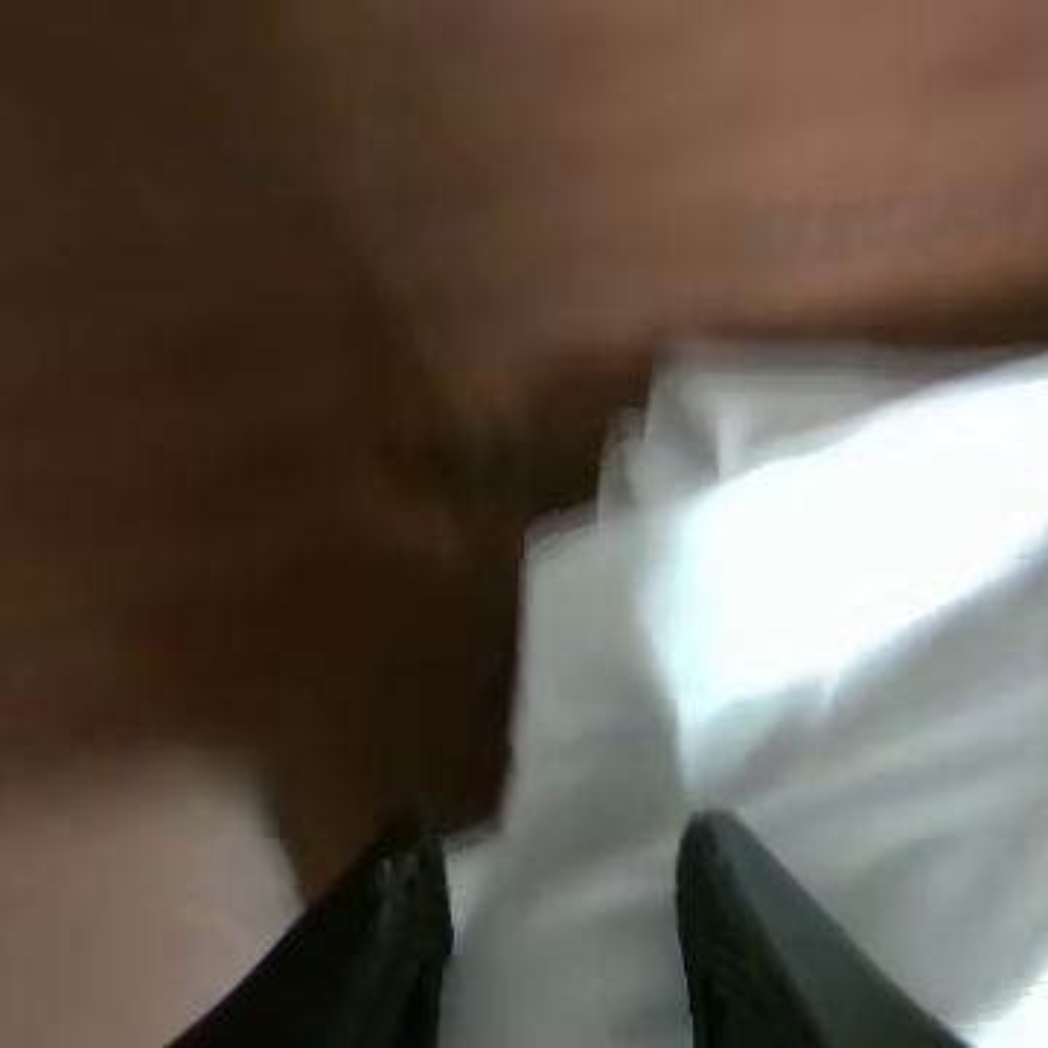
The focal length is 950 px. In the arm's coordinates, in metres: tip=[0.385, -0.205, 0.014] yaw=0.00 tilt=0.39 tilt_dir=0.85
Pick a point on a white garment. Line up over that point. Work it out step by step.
White garment: pixel (1040, 627)
Spot straight below the gripper: (522, 792)
Offset right in the image ≈ 0.066 m
Offset up in the image ≈ 0.017 m
Image right, in the arm's axes = (cos(yaw), sin(yaw)) = (cos(0.00), sin(0.00)) = (1.000, 0.000)
Image up, in the arm's axes = (-sin(yaw), cos(yaw)) = (0.000, 1.000)
Move = offset right · image right + offset up · image up = 0.066 · (1.000, 0.000) + 0.017 · (0.000, 1.000) = (0.066, 0.017) m
Target = tip + move = (0.385, -0.205) + (0.066, 0.017) = (0.451, -0.188) m
Distance to move = √(0.066² + 0.017²) = 0.068 m
Lined up before moving (within 0.02 m)? 0.068 ≥ 0.02, so no
